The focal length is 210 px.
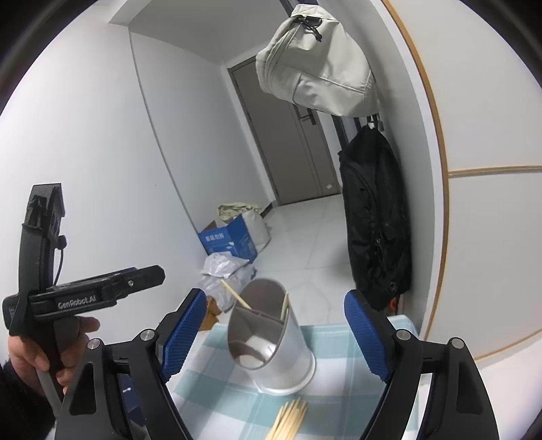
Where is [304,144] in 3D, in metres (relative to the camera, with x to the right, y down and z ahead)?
(0.331, -1.071, 2.303)

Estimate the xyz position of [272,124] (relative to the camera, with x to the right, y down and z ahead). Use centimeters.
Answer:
(-4.8, -132.3, 227.0)

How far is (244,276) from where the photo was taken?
135.7cm

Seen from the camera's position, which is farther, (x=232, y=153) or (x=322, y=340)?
(x=232, y=153)

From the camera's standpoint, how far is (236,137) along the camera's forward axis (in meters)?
2.178

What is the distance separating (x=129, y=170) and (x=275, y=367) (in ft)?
4.300

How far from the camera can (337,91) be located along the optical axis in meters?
0.285

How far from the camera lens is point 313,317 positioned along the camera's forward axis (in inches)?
37.61

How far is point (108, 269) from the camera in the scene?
840 millimetres

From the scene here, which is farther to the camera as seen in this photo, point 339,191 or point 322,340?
point 339,191

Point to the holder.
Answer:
(271, 342)

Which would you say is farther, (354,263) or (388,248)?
(354,263)

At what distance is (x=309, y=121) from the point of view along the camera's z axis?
213.0 centimetres

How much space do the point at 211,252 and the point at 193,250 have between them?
15.4cm

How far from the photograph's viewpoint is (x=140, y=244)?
106.1 cm

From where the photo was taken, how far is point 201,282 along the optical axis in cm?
138.8

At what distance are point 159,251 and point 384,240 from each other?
4.115 feet

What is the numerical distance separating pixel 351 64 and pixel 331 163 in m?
2.242
